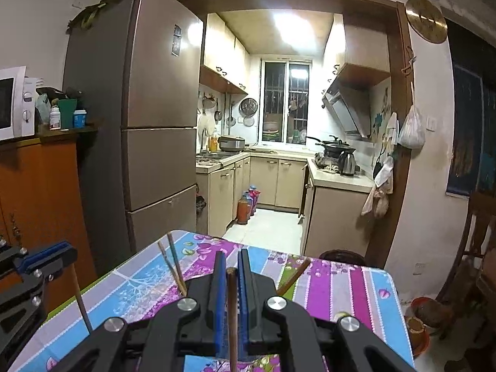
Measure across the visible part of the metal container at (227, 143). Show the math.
Physical size ≈ 35.8 cm
Opposite edges: (218, 142), (244, 144)
Apparent size = sqrt((244 - 218)^2 + (144 - 142)^2) = 26 px
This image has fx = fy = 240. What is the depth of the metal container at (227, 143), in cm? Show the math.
Distance from the camera = focal length * physical size / apparent size = 240 * 35.8 / 26 = 330.5 cm
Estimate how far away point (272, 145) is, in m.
3.541
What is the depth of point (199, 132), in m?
2.797
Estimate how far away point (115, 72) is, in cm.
80.6
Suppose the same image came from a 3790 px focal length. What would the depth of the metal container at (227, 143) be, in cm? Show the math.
Distance from the camera = focal length * physical size / apparent size = 3790 * 35.8 / 26 = 5218.5 cm
